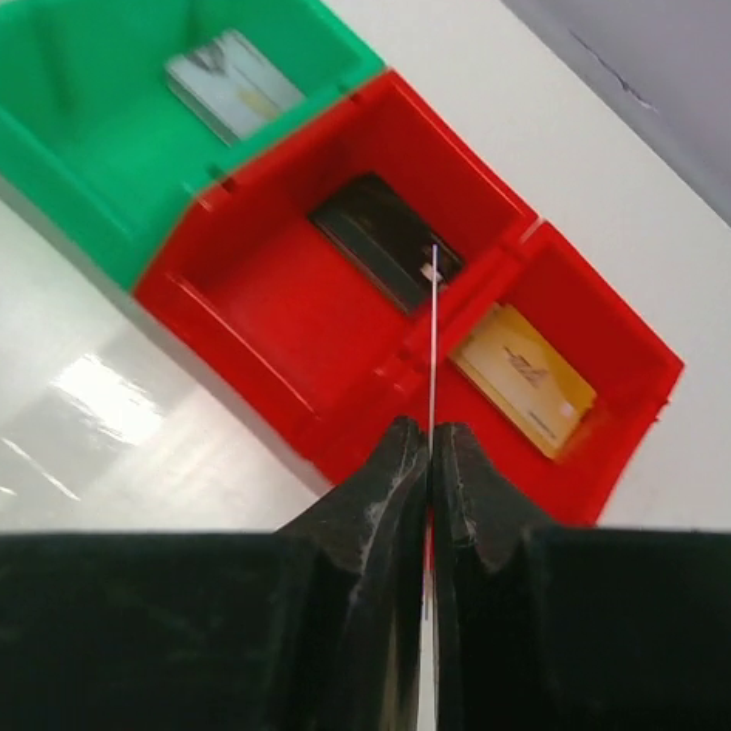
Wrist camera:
Q: Viewed from the camera, which direction does the dark card at (367,220) move if it trades places with the gold credit card at (516,368): left or right?
A: Right
Q: Counting the gold credit card at (516,368) and the dark card at (367,220), how many lie further left in the image than the dark card at (367,220): none or one?
A: None
Q: If the photo were flipped upside down, which of the gold credit card at (516,368) or the dark card at (367,220) would end up nearer the top edge?
A: The gold credit card
Q: If the photo were a map with north at the top, would the gold credit card at (516,368) be north of the dark card at (367,220)?
A: No
